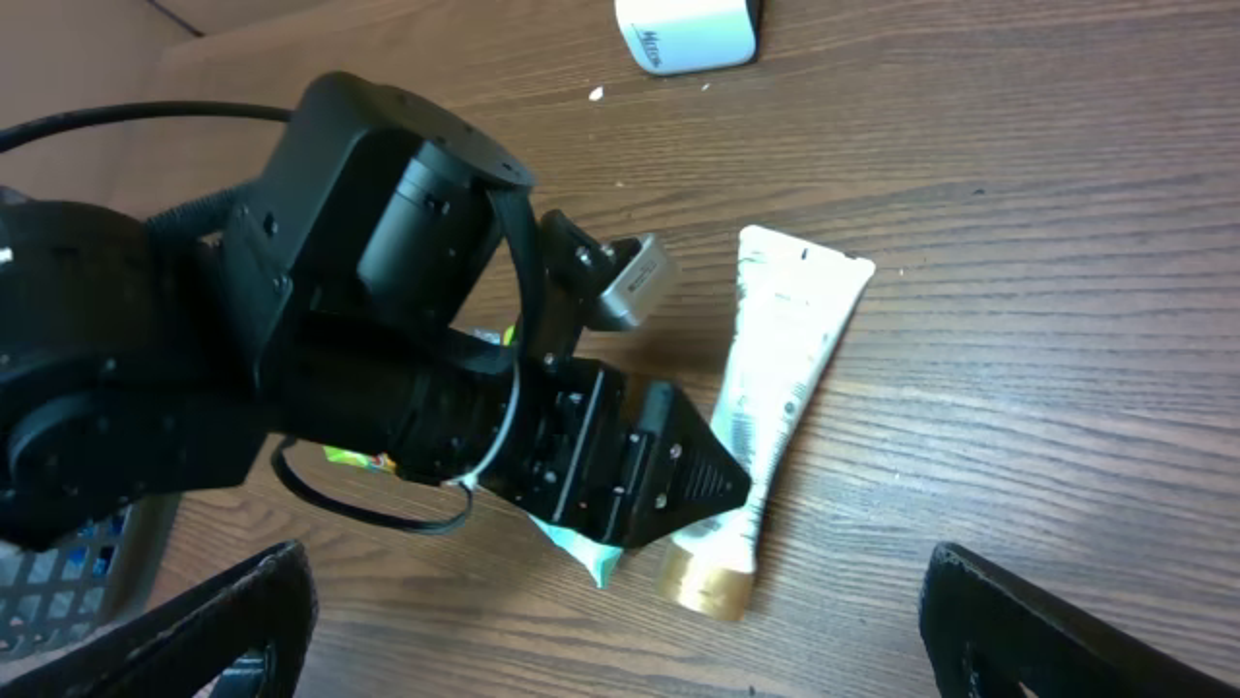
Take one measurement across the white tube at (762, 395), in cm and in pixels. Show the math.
Real size ≈ 21.0 cm
Endpoints: (696, 609), (809, 244)
Size in pixels = √((809 - 696)² + (609 - 244)²) = 382 px
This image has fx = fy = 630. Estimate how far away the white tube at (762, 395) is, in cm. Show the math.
Depth = focal length · real size / size in pixels = 630 · 21.0 / 382 = 34.6 cm
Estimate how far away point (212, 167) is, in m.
0.73
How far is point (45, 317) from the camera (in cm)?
15.7
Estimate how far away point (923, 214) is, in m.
0.35
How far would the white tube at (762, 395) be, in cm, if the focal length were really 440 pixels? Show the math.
Depth = focal length · real size / size in pixels = 440 · 21.0 / 382 = 24.2 cm
